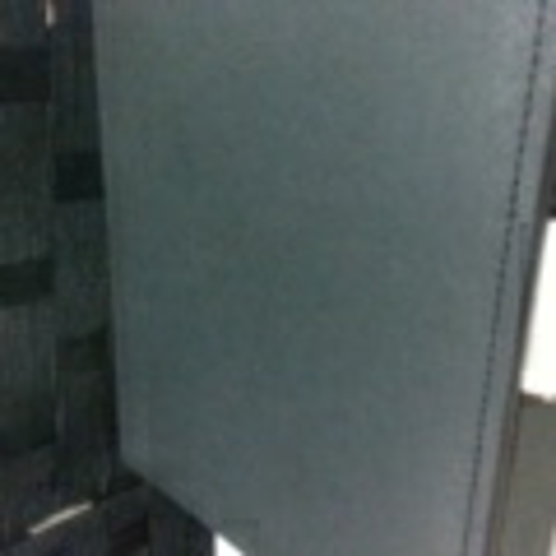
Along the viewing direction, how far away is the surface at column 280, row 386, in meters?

The depth is 0.222 m.

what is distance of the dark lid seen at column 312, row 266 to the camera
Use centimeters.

The depth is 19.9 cm.

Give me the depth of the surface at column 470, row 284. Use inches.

It's 6.5 in away.

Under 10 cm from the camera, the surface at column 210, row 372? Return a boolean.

False

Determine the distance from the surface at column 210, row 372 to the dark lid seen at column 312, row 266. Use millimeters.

My estimate is 70 mm.

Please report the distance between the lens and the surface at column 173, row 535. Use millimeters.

Roughly 581 mm.

